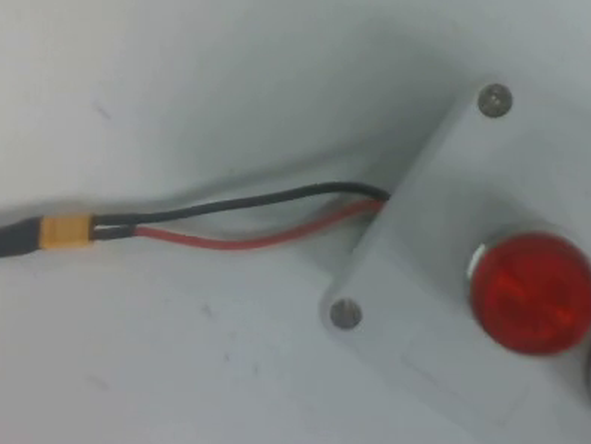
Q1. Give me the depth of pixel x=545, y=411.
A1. 0.212 m

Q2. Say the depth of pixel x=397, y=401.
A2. 0.284 m

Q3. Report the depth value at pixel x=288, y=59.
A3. 0.278 m

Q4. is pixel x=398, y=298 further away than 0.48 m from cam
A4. No

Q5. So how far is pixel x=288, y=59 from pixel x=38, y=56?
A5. 0.081 m

